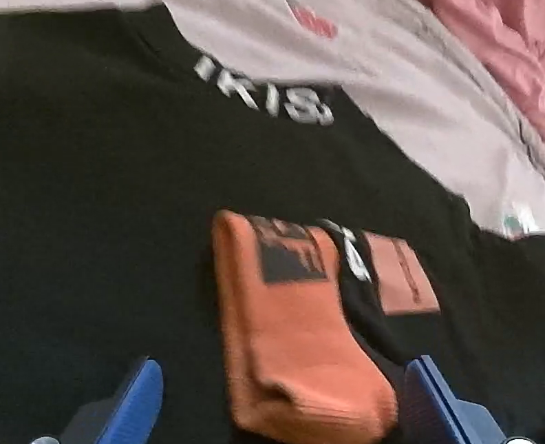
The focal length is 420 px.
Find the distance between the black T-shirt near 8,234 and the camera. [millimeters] Roughly 109 millimeters from the viewpoint.
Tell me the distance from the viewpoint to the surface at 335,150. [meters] 0.234 meters or so.
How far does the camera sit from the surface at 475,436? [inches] Depth: 2.8 inches.
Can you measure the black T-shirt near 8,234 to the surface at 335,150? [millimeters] About 174 millimeters, straight-line.
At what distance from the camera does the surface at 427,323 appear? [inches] 7.7 inches from the camera.
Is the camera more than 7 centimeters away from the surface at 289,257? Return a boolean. True
